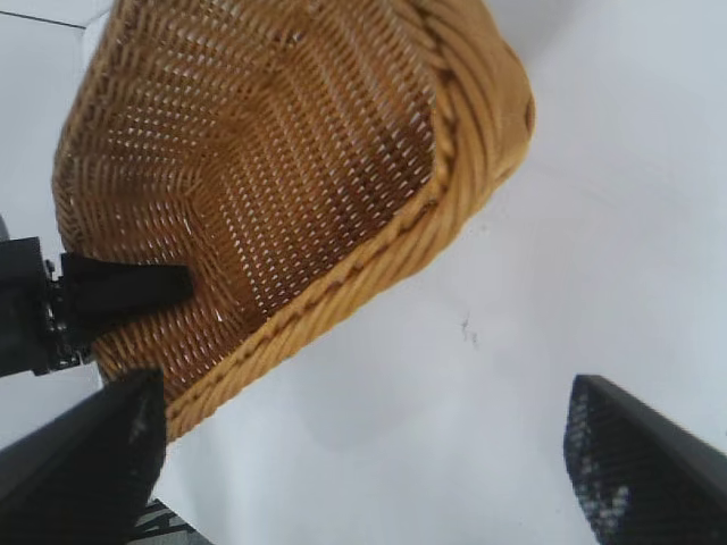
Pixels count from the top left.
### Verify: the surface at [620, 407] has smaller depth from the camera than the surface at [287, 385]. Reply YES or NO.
YES

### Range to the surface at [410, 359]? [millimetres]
337

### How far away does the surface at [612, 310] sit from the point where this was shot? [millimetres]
254

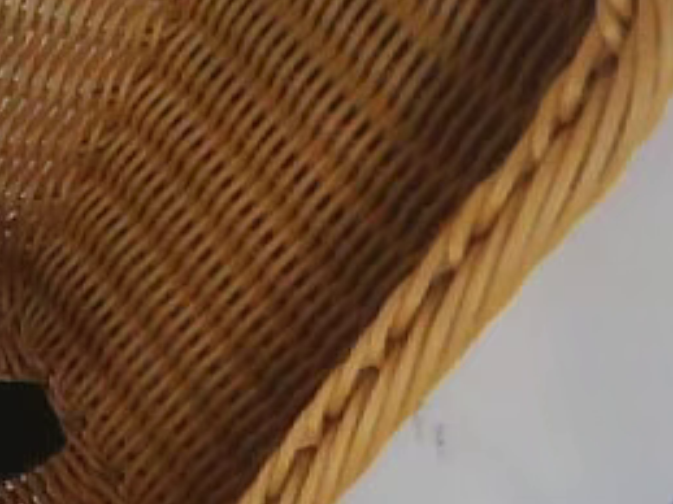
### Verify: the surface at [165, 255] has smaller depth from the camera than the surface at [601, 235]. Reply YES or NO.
NO

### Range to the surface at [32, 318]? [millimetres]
395

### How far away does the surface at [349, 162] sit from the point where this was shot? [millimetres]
320

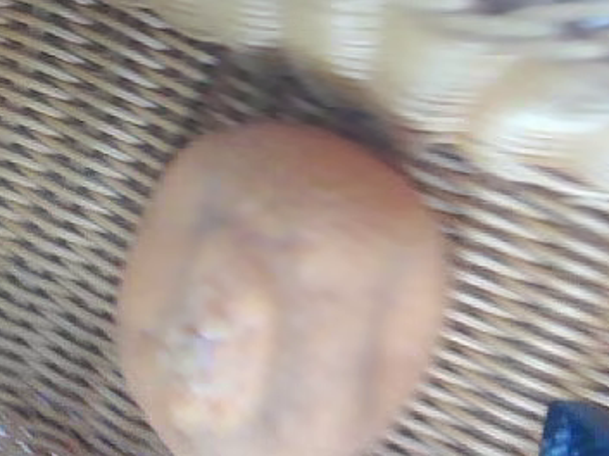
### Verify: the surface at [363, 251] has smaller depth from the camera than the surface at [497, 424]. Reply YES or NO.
YES

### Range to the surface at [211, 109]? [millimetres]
228

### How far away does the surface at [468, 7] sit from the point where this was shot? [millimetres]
145

